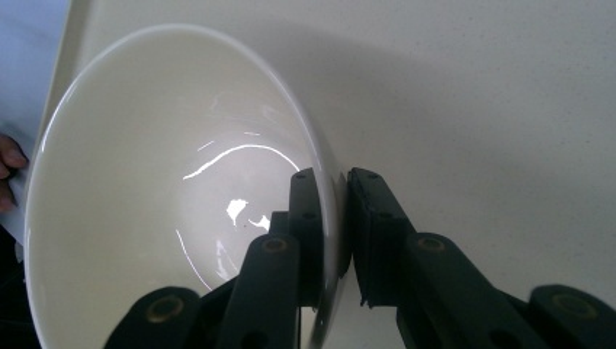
<question>Determine whether the spot at <205, 86> is located at a distance greater than 200 mm from the camera. True or false?</question>
<answer>false</answer>
<question>How far is the bowl seen at <167, 202> located from the spot at <169, 215>? No need to be exact.</question>
<answer>Straight line: 7 mm.</answer>
<question>Quick one: depth of the spot at <468, 101>? No need to be exact.</question>
<answer>About 122 mm from the camera.</answer>
<question>the depth at the bowl seen at <167, 202>? No need to be exact.</question>
<answer>Estimated at 158 mm.</answer>
<question>Who's closer to the camera, the spot at <241, 229> or the spot at <532, 226>?</question>
<answer>Pretty sure it's the spot at <532, 226>.</answer>
<question>If I'm looking through this camera, how far away is the spot at <594, 95>? No need to be exact.</question>
<answer>The depth is 106 mm.</answer>
<question>Find out if the spot at <169, 215> is farther than 300 mm from the camera
True or false?</question>
<answer>false</answer>
